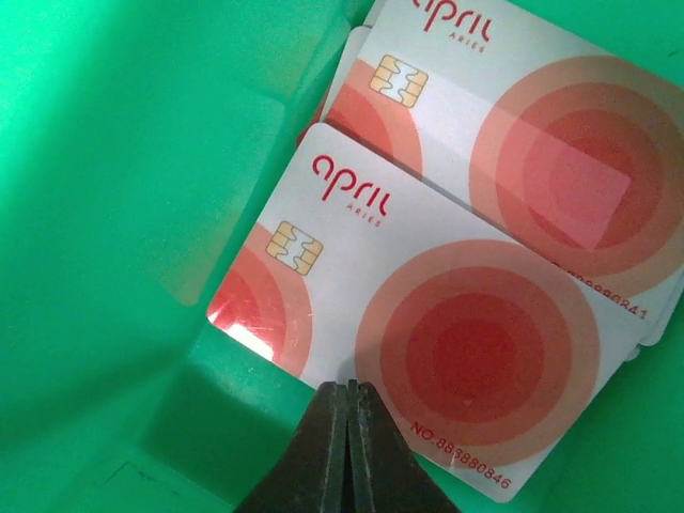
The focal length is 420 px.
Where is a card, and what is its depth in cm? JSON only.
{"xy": [364, 278], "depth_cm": 9.4}
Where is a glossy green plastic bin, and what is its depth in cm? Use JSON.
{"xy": [124, 216], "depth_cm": 6.0}
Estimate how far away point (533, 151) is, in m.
0.09
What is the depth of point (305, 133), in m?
0.10
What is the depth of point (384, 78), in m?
0.09
